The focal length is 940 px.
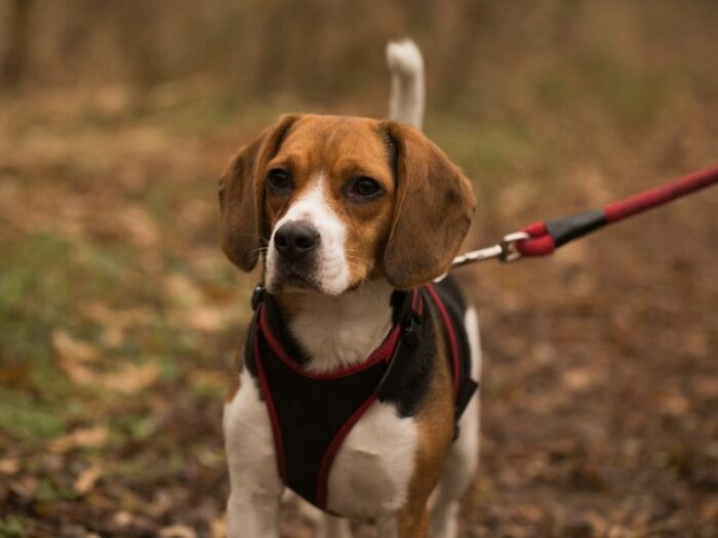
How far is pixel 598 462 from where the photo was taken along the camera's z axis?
5.96 m

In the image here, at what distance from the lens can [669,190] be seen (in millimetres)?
4293

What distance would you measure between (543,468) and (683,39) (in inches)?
919

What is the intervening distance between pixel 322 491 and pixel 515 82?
631 inches

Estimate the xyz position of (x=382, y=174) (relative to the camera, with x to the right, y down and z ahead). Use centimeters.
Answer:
(8, -31, 305)

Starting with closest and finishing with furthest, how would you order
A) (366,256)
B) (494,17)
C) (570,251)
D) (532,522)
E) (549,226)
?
(366,256) < (549,226) < (532,522) < (570,251) < (494,17)

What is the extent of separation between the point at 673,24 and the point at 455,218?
88.8 ft

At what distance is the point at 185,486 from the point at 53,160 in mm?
6467

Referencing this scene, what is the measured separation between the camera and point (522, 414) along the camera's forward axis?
6.79 metres

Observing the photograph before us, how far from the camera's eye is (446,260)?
312cm

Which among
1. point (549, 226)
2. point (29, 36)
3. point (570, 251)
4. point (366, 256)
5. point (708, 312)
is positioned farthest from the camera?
point (29, 36)

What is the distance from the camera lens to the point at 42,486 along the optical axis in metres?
4.45

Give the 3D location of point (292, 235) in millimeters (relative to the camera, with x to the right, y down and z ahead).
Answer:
(-199, -102, 2814)

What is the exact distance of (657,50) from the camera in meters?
24.3

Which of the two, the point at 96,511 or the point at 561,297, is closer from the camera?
the point at 96,511

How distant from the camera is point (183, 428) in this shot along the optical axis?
5645 millimetres

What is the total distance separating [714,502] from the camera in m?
5.23

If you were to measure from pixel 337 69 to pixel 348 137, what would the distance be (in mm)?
12666

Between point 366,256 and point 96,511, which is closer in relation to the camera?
point 366,256

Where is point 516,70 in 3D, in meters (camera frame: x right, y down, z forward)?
(3.22, -4.07, 19.12)

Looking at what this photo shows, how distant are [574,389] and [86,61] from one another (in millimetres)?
9726

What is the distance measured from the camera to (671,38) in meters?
26.1
